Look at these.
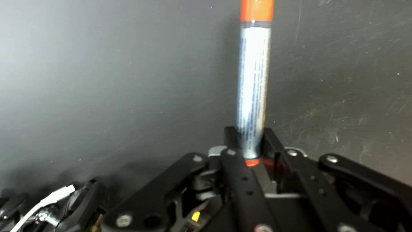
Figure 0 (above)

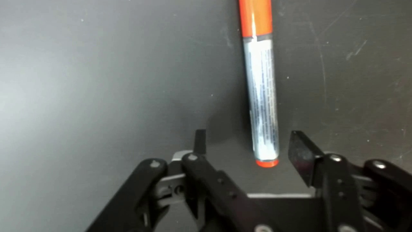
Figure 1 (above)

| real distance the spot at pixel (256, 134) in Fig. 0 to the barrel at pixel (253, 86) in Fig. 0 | 3.3 centimeters |
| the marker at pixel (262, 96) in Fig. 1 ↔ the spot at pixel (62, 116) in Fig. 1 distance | 13.6 centimeters |
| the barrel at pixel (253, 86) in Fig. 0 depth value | 15.0 centimeters |
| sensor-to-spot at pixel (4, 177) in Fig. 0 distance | 28.1 centimeters |
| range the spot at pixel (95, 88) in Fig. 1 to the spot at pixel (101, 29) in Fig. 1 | 3.8 centimeters |
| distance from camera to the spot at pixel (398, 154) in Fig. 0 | 29.8 centimeters |
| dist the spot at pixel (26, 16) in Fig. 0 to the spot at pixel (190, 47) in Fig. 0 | 14.5 centimeters |
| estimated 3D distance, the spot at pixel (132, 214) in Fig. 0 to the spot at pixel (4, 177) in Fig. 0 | 29.4 centimeters |
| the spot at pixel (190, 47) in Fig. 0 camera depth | 22.7 centimeters |
